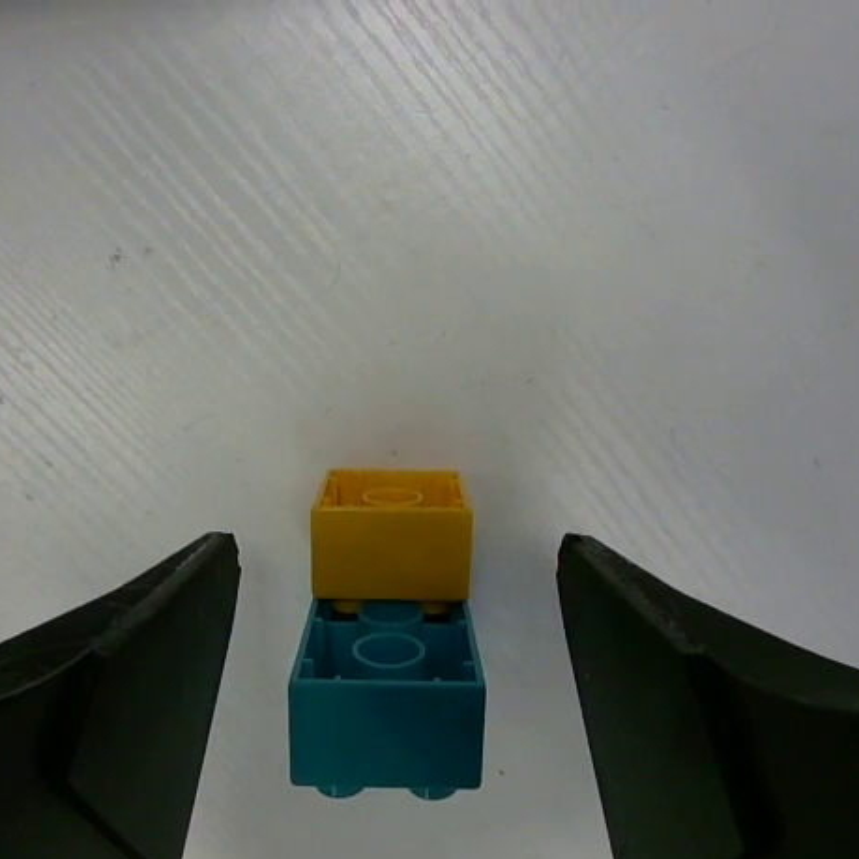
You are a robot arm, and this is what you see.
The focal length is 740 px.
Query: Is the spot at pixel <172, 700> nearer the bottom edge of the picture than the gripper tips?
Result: yes
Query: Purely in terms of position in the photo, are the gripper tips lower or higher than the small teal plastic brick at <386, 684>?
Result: higher
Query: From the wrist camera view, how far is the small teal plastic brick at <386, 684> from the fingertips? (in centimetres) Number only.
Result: 3.6
